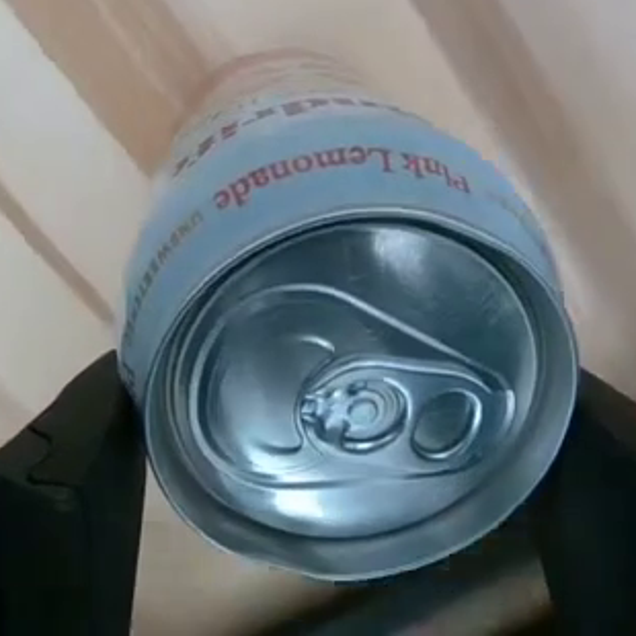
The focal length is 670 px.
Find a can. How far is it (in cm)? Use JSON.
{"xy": [347, 355], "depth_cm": 8.1}
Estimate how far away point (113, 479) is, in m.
0.08
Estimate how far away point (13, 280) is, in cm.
20.6
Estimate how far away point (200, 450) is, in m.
0.09
